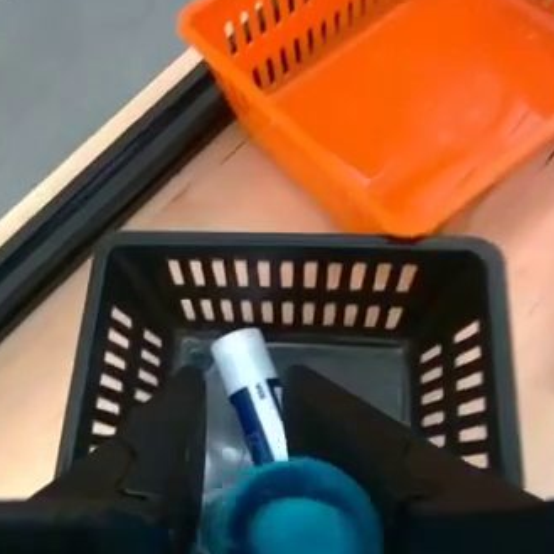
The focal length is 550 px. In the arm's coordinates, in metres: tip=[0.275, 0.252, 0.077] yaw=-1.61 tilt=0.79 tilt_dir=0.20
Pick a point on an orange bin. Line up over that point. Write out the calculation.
Orange bin: pixel (399, 90)
Going straight down, the gripper lands at: (286, 451)
Offset right in the image ≈ 0.057 m
Offset up in the image ≈ 0.140 m
Image right, in the arm's axes = (cos(yaw), sin(yaw)) = (cos(-1.61), sin(-1.61)) = (-0.039, -0.999)
Image up, in the arm's axes = (-sin(yaw), cos(yaw)) = (0.999, -0.039)
Move = offset right · image right + offset up · image up = 0.057 · (-0.039, -0.999) + 0.140 · (0.999, -0.039) = (0.138, -0.062) m
New position = tip + move = (0.275, 0.252) + (0.138, -0.062) = (0.413, 0.190) m
Distance to move = √(0.138² + (-0.062)²) = 0.151 m
Lined up before moving (within 0.02 m)? 0.151 ≥ 0.02, so no
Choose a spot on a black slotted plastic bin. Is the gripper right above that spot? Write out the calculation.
Black slotted plastic bin: pixel (381, 310)
Going straight down, the gripper lands at: (286, 451)
Offset right in the image ≈ 0.035 m
Offset up in the image ≈ 0.038 m
Image right, in the arm's axes = (cos(yaw), sin(yaw)) = (cos(-1.61), sin(-1.61)) = (-0.039, -0.999)
Image up, in the arm's axes = (-sin(yaw), cos(yaw)) = (0.999, -0.039)
Move = offset right · image right + offset up · image up = 0.035 · (-0.039, -0.999) + 0.038 · (0.999, -0.039) = (0.037, -0.036) m
New position = tip + move = (0.275, 0.252) + (0.037, -0.036) = (0.312, 0.216) m
Distance to move = √(0.037² + (-0.036)²) = 0.052 m
Lined up (within 0.02 m)? 0.052 ≥ 0.02, so no
